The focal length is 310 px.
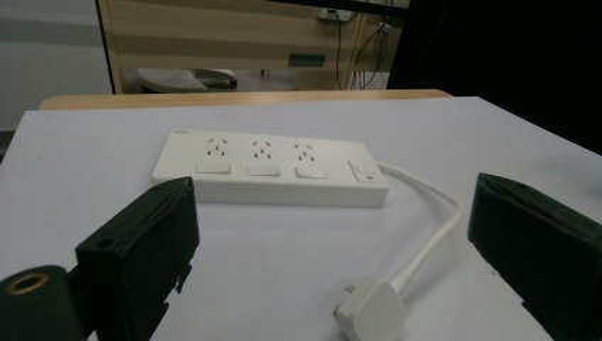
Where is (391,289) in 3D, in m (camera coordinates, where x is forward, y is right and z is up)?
(0.185, 0.054, -0.071)

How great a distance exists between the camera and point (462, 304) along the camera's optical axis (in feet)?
0.743

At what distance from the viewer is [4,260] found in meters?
0.197

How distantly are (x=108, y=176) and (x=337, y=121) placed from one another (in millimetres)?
301

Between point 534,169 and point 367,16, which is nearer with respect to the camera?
point 534,169

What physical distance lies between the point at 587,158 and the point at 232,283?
59.8cm

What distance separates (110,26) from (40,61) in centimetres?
27.1

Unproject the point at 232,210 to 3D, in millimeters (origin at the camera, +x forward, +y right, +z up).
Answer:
(268, -60, -35)

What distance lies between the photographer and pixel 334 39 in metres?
1.584

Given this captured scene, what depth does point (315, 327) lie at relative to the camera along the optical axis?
194 millimetres

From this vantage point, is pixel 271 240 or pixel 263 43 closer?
pixel 271 240

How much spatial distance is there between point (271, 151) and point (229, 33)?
1251 millimetres

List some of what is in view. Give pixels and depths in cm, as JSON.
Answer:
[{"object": "power strip", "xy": [269, 165], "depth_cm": 28.8}, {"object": "white plug", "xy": [371, 309], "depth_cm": 17.7}]

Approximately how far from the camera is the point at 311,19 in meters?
1.473

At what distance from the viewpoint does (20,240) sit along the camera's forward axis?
0.689 feet

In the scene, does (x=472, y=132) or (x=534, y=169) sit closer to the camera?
(x=534, y=169)

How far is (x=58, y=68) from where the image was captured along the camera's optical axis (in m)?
1.139

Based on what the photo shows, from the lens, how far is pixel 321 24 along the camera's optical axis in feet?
4.951
